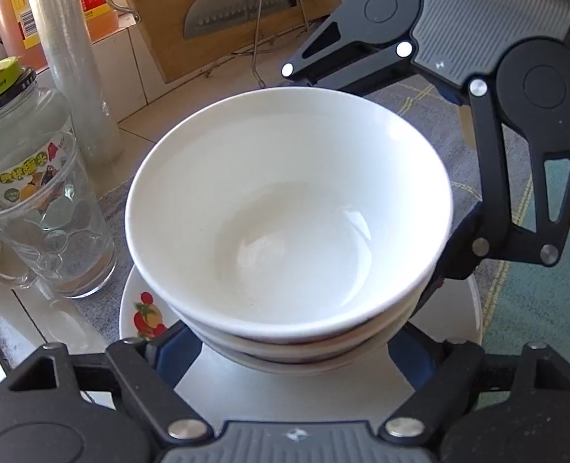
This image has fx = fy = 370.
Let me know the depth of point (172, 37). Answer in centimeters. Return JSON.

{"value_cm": 33.4}

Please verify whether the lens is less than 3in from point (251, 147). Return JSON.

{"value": false}

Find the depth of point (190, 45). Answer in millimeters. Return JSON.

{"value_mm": 350}

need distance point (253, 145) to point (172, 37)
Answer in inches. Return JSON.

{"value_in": 10.3}

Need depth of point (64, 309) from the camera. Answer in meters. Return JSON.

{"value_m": 0.231}

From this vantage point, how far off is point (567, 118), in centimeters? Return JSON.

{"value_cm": 10.1}

